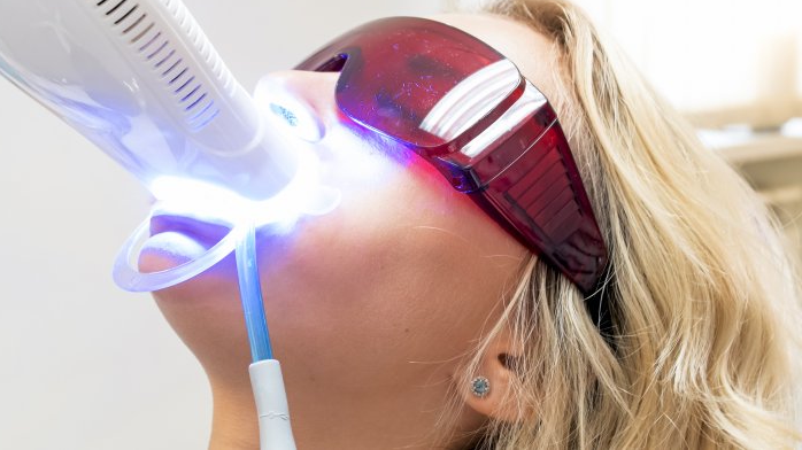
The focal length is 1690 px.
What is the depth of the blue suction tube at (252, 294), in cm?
51.7
